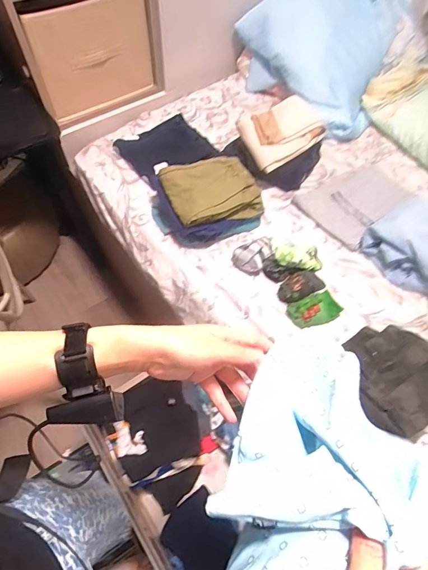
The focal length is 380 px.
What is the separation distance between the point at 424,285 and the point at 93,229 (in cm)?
145.8

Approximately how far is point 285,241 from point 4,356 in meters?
0.810

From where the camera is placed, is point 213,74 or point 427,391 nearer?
point 427,391

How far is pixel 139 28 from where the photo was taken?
3.800 feet

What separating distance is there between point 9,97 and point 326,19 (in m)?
1.085

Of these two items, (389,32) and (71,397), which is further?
(389,32)

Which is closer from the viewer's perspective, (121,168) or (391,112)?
(121,168)

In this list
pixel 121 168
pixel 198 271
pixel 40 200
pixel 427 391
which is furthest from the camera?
pixel 40 200

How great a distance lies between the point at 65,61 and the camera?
1.103 metres

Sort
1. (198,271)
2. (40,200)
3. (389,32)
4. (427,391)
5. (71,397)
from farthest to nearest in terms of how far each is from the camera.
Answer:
(40,200), (389,32), (198,271), (427,391), (71,397)

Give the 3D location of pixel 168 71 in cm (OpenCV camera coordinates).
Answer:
(-15.5, -73.6, 130.2)

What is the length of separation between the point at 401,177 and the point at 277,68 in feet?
1.739

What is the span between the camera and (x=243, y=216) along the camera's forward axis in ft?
3.291

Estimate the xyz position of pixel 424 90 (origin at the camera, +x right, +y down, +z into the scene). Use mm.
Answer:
(706, -652, 1266)

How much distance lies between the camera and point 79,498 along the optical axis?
1.957ft

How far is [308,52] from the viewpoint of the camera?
1.201 meters

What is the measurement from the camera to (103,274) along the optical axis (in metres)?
1.943

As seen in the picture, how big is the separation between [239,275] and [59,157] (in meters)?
1.136

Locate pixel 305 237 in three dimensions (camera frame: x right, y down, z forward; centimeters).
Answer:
(25.2, -13.0, 104.1)

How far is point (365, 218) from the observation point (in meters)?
1.062

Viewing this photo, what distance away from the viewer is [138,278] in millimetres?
1918

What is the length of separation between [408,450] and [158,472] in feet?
2.630

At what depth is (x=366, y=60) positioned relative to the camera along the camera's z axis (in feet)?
3.972
